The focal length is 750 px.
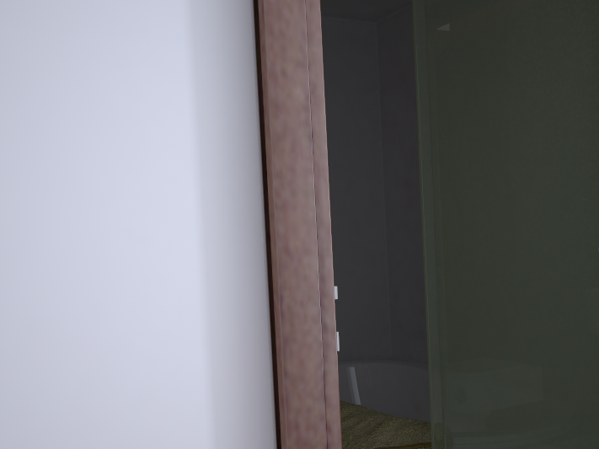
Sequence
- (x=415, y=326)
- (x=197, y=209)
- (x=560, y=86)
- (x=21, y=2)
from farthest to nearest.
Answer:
(x=415, y=326)
(x=560, y=86)
(x=197, y=209)
(x=21, y=2)

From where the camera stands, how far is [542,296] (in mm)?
1750

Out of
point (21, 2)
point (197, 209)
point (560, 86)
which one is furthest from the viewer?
point (560, 86)

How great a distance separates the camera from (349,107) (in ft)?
13.5

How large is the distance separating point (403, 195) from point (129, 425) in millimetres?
3232

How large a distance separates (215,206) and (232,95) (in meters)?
0.14

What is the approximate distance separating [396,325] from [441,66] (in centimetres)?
227

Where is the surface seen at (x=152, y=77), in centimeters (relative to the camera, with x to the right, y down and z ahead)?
(-18, -17, 92)

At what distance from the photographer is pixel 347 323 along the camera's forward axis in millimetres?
4054

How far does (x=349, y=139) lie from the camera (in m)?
4.09

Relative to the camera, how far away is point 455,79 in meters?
2.02

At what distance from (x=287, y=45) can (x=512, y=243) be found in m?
1.09

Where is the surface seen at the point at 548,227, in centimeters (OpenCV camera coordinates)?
(59, 1, 173)

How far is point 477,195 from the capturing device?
6.42 feet

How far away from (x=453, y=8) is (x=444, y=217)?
566 millimetres

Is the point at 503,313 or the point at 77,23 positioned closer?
the point at 77,23

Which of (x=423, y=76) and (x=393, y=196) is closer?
(x=423, y=76)

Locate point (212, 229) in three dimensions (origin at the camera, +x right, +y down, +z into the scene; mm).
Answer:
(-108, 7, 943)

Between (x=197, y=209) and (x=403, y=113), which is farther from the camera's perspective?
(x=403, y=113)

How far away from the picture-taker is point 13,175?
0.84 metres

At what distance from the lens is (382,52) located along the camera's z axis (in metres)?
4.14

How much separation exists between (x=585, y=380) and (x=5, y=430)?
1265mm

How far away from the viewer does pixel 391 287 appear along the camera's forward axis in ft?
13.6
